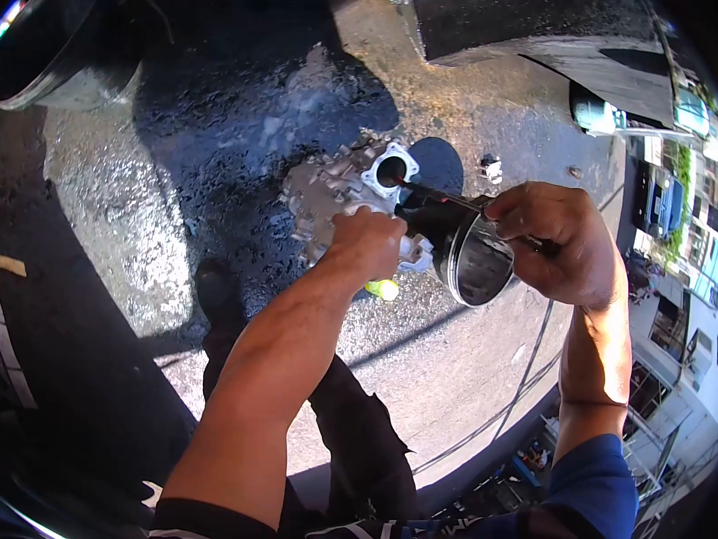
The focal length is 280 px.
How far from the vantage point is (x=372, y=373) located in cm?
120.3

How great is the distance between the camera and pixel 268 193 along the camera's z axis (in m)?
0.703

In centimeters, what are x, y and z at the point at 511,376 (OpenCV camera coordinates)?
(145.1, 97.3, 216.5)

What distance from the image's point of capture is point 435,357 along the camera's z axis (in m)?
1.384

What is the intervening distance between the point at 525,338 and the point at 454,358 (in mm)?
950

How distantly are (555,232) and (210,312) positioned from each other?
85.6 centimetres

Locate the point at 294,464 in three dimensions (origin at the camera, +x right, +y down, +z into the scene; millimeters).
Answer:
(-360, 1157, 1310)

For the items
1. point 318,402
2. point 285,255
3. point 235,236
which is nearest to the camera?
point 318,402

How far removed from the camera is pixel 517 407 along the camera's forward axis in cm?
300.1

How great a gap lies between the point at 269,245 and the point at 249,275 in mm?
110

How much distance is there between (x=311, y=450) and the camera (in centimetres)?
131.6

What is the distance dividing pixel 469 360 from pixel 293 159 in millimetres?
1518

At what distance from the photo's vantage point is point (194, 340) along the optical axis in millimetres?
758

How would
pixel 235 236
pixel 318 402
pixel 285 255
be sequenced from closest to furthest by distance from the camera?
pixel 318 402
pixel 235 236
pixel 285 255

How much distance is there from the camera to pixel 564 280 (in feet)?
0.525

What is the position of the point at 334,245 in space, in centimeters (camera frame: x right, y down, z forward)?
(-2.8, -2.8, 32.7)

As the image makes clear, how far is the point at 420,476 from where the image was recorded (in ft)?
8.025

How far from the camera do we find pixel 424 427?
173.7 centimetres

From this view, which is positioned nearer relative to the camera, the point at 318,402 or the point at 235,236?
the point at 318,402

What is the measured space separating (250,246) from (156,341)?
1.510ft

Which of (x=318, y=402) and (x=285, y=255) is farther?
(x=285, y=255)

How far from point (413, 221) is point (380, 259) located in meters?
0.560
